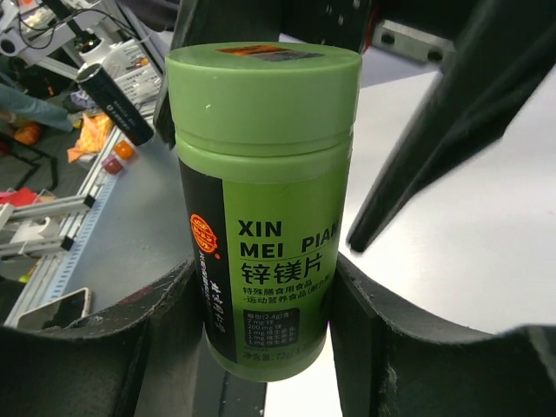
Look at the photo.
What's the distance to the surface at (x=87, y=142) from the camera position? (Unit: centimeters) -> 143.4 centimeters
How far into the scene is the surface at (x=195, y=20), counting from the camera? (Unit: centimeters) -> 11.0 centimeters
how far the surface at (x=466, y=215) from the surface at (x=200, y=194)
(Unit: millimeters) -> 499 millimeters
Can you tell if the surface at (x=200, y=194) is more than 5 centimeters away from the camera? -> yes
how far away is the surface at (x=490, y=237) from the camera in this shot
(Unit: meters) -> 0.459 meters
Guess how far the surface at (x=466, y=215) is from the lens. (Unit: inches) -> 19.3 inches
